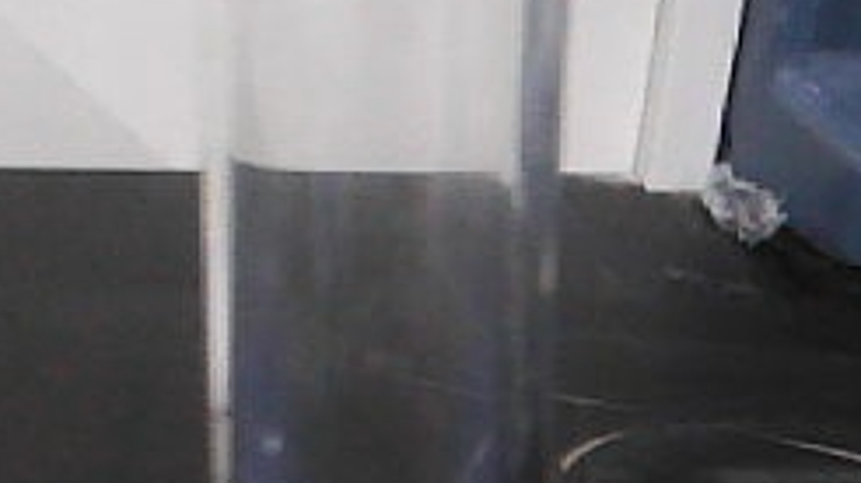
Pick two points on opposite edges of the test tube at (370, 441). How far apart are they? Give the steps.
True span: about 1.8 cm
Edge pixels: (215, 441), (540, 441)
Span in the image = 540 - 215 = 325 px
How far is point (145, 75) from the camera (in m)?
0.593
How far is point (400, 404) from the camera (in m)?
0.095
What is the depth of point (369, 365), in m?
0.093
